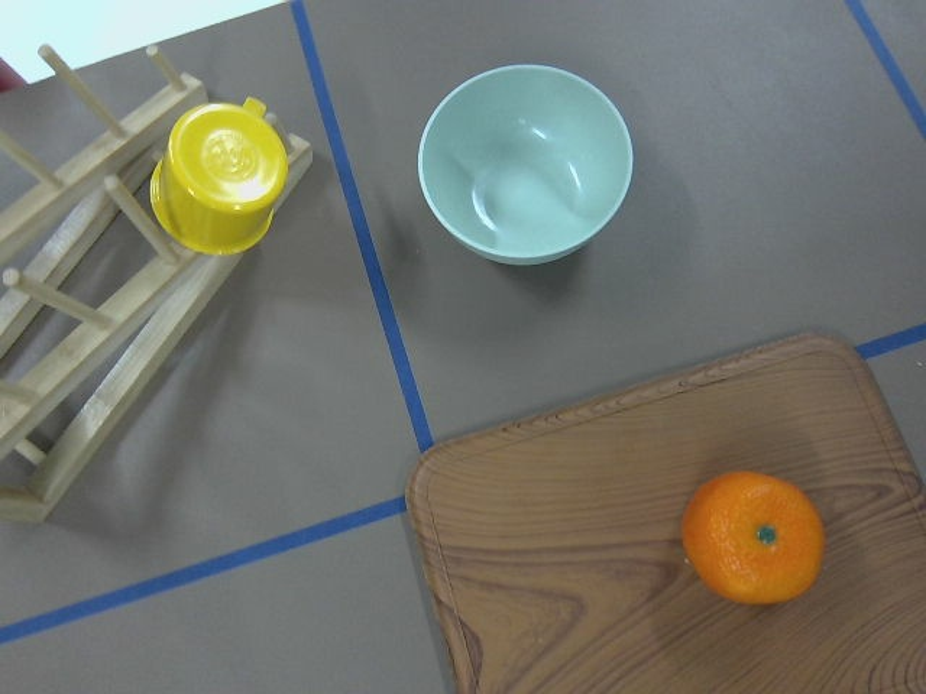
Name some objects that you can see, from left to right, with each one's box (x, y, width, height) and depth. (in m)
- wooden dish rack: [0, 45, 313, 477], 0.493 m
- yellow cup: [150, 97, 138, 157], 0.382 m
- brown wooden tray: [407, 335, 519, 359], 0.404 m
- light green bowl: [418, 65, 214, 200], 0.481 m
- orange tangerine: [681, 471, 144, 133], 0.352 m

